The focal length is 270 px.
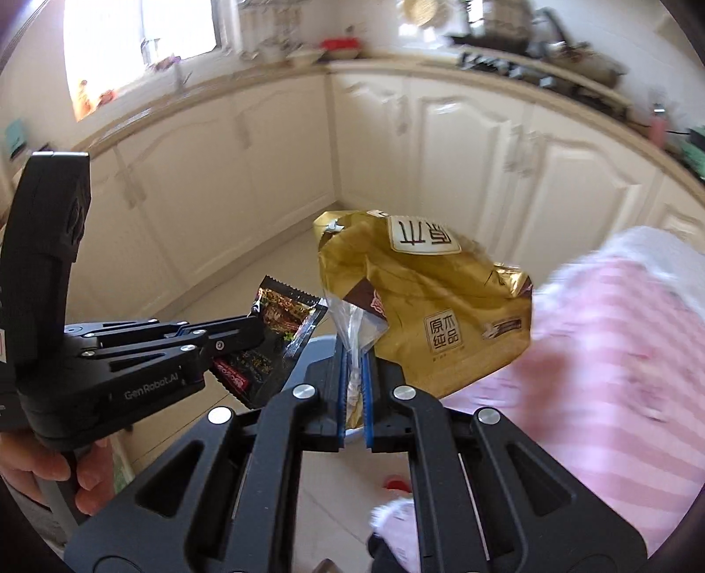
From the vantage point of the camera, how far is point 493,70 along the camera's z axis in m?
0.628

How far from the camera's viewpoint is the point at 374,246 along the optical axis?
127mm

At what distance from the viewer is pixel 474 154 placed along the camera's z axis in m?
0.716

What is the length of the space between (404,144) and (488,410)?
977mm

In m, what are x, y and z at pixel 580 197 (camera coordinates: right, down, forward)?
(0.609, -0.200, 0.522)

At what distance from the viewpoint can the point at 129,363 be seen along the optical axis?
0.076 meters

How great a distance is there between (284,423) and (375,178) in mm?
1135

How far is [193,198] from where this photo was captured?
32.66 inches

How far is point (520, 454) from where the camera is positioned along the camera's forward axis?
1.86 inches

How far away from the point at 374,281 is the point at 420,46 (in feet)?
5.064

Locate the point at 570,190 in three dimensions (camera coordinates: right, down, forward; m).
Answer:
(0.584, -0.219, 0.536)

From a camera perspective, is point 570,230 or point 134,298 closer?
point 570,230

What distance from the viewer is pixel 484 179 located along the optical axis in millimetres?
741

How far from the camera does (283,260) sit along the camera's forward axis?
120.5 centimetres

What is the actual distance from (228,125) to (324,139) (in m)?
0.463

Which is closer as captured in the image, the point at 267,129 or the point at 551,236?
the point at 551,236

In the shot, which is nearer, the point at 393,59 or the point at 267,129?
the point at 267,129
